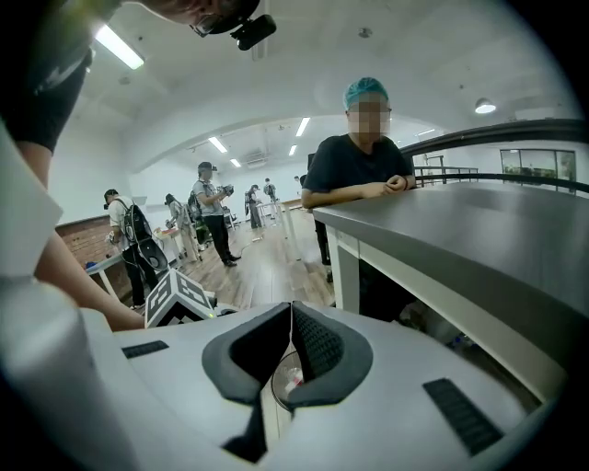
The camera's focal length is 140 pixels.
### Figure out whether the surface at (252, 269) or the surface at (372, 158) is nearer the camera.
the surface at (372, 158)

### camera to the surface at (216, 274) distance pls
approx. 1.83 meters

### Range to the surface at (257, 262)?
approx. 1.95 meters

